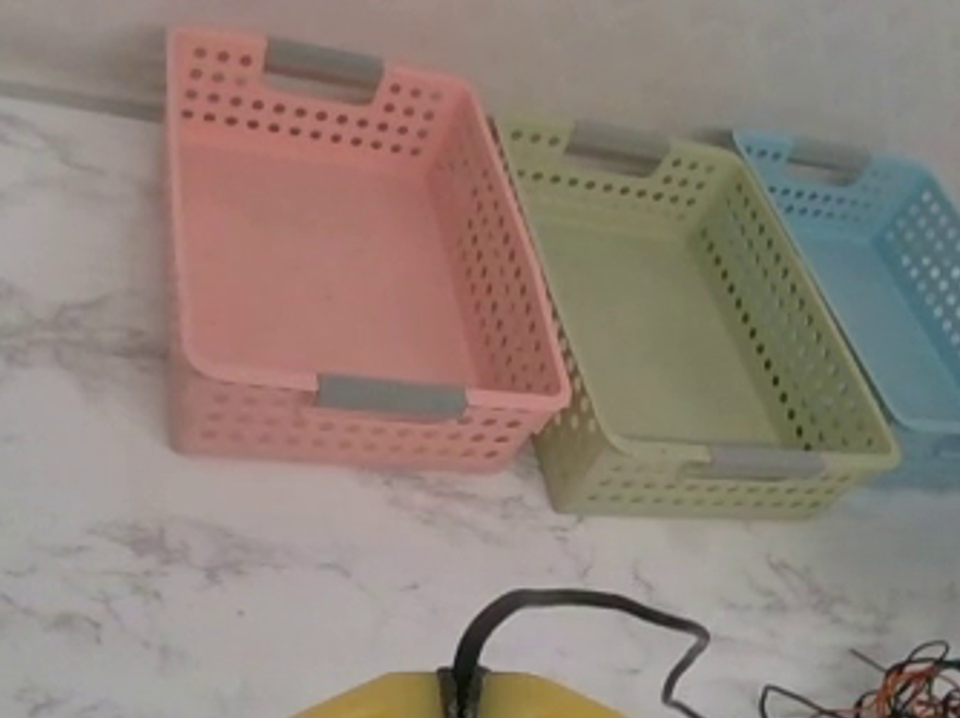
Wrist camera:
(1) Would a 17 cm slot accommodate the pink basket at pixel column 357, row 297 widthwise?
Solution: no
(2) Distance of the green basket at pixel column 722, row 397 from the lens? Give it in cm. No need to be exact.
Solution: around 78 cm
(3) Quick one: depth of the grey label strip at pixel column 337, row 394? Give it in cm. No need to be exact.
Solution: around 55 cm
(4) Looking at this photo, what's the depth of the pink basket at pixel column 357, row 297? Give it in cm. No need to be exact.
Solution: around 72 cm
